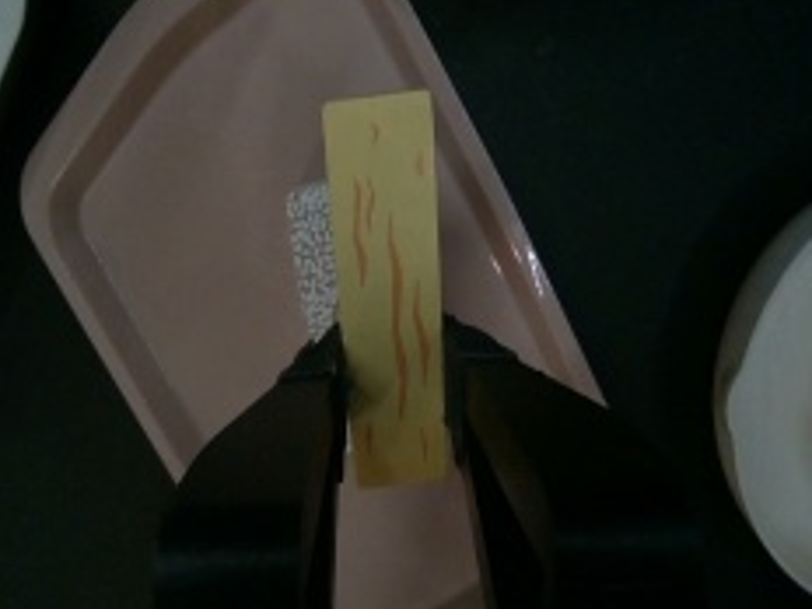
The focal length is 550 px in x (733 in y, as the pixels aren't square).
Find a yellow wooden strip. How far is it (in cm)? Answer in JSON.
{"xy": [379, 152], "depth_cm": 12.1}
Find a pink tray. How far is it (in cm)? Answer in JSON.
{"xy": [155, 194], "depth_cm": 20.1}
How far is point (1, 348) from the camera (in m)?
0.219
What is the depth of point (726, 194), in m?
0.186
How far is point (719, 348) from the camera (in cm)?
18.3
